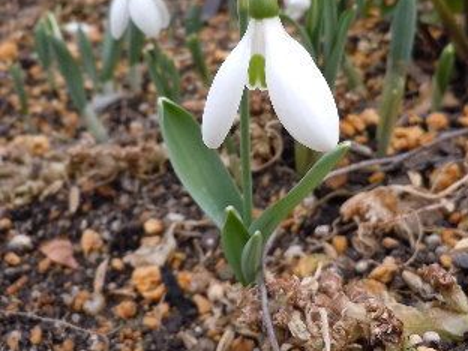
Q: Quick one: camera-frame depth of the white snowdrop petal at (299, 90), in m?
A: 0.200 meters
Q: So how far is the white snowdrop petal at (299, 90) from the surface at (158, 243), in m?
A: 0.107 meters
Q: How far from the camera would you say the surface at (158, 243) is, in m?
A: 0.294 meters
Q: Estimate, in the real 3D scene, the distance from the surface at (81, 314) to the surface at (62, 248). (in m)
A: 0.026 meters
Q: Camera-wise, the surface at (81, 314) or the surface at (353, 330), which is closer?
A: the surface at (353, 330)
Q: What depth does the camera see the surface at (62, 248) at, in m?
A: 0.298 meters
